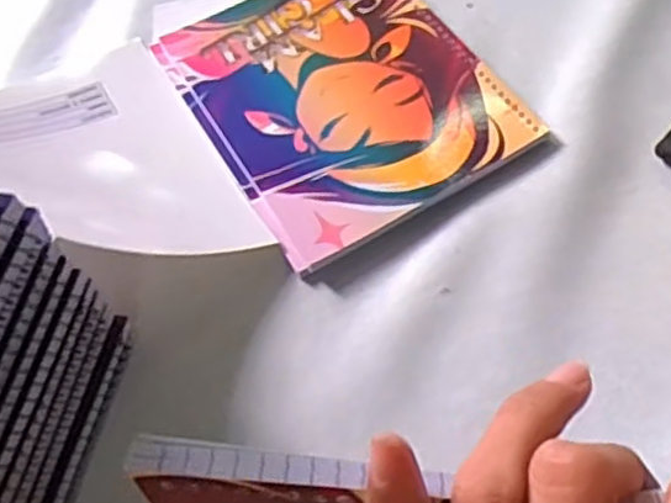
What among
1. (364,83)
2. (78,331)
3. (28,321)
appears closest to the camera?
(28,321)

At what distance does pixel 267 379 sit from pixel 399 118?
155 mm

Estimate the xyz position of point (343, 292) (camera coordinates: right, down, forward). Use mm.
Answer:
(5, 20, 386)

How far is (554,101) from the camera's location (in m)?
0.42

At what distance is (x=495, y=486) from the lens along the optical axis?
169mm

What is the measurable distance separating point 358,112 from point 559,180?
0.382ft

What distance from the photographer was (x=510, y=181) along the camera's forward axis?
39.9cm

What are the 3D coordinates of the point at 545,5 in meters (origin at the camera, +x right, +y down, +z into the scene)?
(0.130, -0.152, 0.463)

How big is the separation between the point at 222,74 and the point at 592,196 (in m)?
0.22

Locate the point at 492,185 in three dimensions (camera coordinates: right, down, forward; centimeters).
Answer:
(8.2, -3.4, 39.9)

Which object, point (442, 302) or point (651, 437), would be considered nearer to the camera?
point (651, 437)

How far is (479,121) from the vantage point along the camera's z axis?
1.356 ft

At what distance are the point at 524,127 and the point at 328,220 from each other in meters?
0.12

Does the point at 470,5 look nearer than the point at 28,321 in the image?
No

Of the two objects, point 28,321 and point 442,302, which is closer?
point 28,321

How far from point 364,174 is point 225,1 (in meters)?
0.19

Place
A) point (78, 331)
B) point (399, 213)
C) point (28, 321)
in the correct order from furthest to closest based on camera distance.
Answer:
point (399, 213) → point (78, 331) → point (28, 321)

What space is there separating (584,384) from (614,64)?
29.5 cm

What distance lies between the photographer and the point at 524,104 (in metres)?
0.42

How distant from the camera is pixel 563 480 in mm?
163

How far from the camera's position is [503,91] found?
0.42 meters

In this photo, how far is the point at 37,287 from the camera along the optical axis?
0.32m

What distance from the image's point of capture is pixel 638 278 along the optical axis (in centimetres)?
35.8
